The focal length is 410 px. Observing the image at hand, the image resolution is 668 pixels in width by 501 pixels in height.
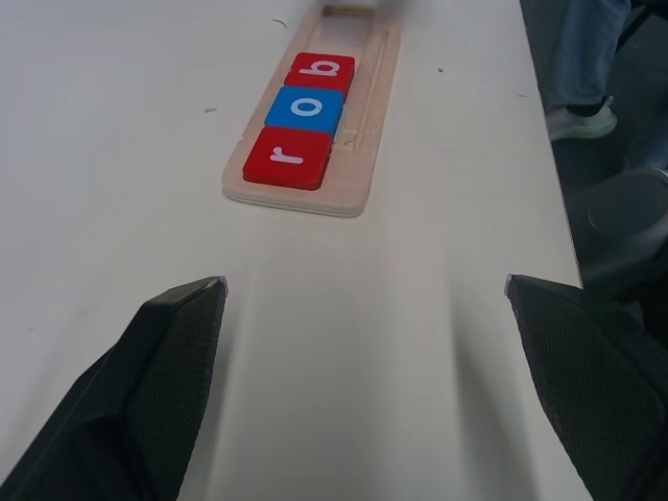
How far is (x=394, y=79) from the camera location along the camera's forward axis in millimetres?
236

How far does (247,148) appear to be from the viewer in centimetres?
19.7

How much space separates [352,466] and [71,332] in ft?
0.355

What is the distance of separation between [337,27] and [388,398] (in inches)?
9.28

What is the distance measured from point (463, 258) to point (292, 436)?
93mm

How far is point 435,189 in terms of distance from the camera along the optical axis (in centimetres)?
18.7

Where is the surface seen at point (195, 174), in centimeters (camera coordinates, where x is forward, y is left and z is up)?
(19.3, 6.5, 3.7)

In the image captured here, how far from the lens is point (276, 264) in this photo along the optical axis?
16.4 centimetres

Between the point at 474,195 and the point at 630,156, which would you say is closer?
the point at 474,195

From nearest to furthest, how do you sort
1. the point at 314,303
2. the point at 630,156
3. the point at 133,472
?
the point at 133,472, the point at 314,303, the point at 630,156

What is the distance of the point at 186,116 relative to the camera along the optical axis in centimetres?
21.6

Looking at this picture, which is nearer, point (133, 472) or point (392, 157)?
point (133, 472)

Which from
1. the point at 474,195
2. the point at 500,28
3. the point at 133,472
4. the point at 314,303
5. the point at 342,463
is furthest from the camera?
the point at 500,28

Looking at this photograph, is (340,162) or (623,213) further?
(623,213)

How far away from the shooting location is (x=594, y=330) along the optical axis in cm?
7.1

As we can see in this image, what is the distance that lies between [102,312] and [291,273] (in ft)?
0.233

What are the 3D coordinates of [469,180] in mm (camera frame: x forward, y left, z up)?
(191, -62, 34)

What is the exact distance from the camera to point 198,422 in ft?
0.274

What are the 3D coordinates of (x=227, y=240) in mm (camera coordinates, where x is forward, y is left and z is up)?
(171, 44, 5)

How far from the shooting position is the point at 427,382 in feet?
0.451

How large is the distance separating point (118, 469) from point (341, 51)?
0.248 metres

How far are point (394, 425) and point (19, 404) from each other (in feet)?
0.400

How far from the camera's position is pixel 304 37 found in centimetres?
25.9
